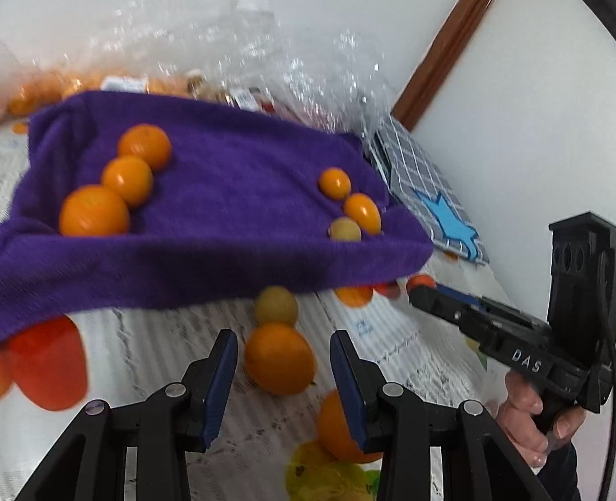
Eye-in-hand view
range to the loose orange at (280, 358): 11.1 centimeters
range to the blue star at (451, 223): 41.1 centimeters
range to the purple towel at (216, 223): 18.1 centimeters
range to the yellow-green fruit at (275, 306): 14.0 centimeters
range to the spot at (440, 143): 62.5 centimeters
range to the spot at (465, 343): 24.1 centimeters
